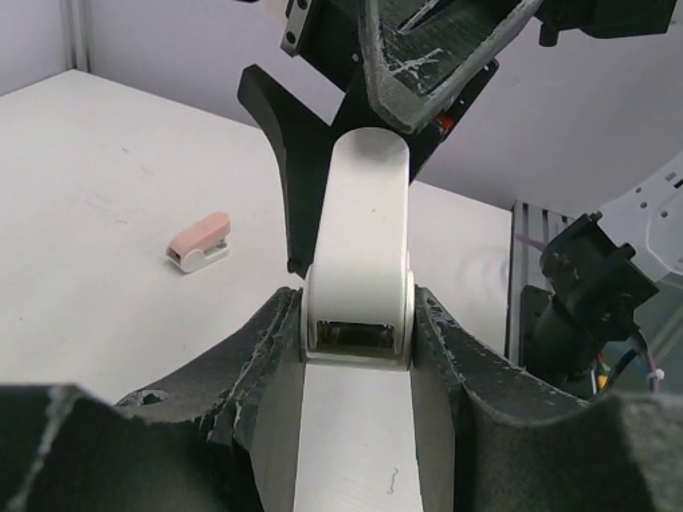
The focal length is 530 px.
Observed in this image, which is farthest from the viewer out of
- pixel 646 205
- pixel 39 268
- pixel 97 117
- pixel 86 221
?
pixel 97 117

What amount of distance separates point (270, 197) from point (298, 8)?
413 mm

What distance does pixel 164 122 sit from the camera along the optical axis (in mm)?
739

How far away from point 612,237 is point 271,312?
38.6cm

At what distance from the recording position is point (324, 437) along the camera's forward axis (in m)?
0.41

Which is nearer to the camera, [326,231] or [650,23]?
[326,231]

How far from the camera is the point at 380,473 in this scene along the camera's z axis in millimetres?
391

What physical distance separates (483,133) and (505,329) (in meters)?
0.31

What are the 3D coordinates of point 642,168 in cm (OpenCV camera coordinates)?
(41.3, -12.1, 70.1)

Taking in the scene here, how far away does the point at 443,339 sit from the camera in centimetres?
10.3

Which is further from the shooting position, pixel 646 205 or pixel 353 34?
pixel 646 205

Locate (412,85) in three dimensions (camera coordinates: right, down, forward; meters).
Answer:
(0.019, -0.047, 0.141)

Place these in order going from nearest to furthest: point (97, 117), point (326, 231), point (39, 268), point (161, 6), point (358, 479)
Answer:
point (326, 231)
point (358, 479)
point (39, 268)
point (97, 117)
point (161, 6)

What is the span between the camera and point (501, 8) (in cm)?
16.5

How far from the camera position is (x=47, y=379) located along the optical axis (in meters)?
0.40

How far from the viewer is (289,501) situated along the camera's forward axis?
11.6 cm

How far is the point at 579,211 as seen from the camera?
0.76 metres

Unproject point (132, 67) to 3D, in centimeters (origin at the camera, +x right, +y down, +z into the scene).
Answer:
(-33.3, -30.0, 83.1)

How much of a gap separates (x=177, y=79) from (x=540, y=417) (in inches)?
33.74

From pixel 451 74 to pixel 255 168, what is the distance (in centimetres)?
56.4

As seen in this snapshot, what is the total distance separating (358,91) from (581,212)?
62.8 cm

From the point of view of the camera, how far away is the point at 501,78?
2.246ft

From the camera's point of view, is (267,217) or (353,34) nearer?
(353,34)
